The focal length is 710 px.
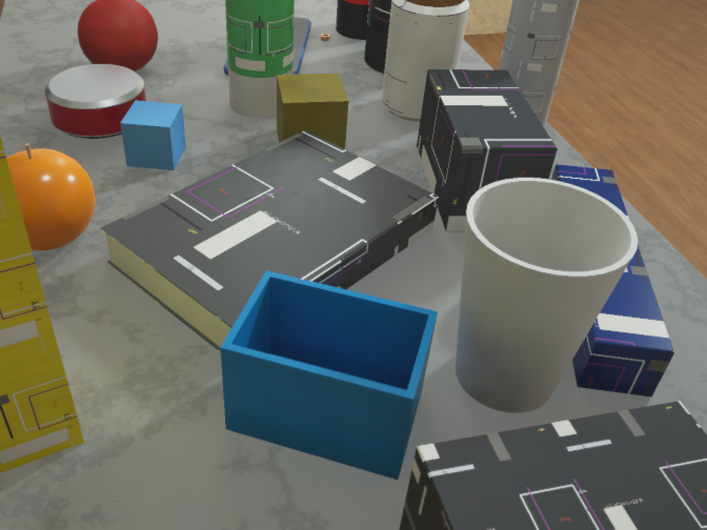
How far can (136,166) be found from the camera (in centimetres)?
57.4

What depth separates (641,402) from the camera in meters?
0.418

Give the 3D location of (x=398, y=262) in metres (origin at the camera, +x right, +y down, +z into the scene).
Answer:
(0.031, -0.002, 0.502)

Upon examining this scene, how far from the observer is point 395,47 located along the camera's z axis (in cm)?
63.1

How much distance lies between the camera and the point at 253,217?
481mm

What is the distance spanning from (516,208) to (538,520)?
177 millimetres

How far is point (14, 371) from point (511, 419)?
10.24 inches

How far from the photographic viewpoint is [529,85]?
630 millimetres

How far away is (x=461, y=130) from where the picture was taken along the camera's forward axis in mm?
506

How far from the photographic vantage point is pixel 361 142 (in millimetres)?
630

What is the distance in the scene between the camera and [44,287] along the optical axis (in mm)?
455

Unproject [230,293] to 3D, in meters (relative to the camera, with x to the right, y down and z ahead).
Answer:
(-0.073, 0.017, 0.420)

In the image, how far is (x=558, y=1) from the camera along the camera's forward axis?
58.4cm

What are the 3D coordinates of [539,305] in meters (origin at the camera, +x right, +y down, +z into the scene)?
(0.087, 0.019, 0.340)

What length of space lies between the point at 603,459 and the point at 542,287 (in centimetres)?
7.9
